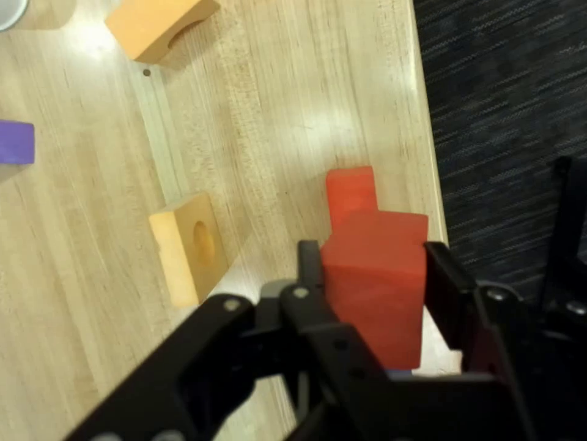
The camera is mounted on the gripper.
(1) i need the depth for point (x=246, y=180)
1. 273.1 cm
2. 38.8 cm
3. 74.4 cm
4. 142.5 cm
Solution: 2.
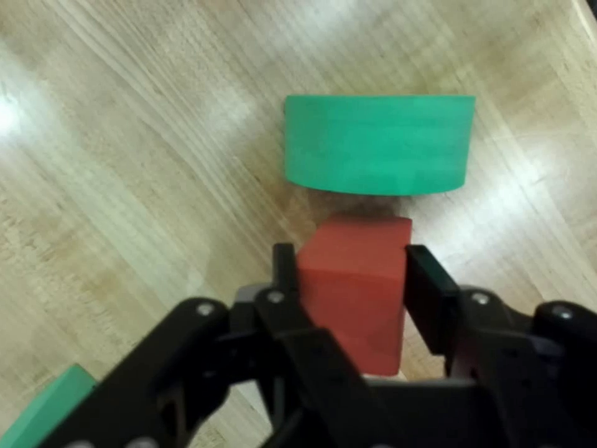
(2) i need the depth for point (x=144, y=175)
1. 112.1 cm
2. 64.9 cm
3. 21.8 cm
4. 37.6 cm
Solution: 3.
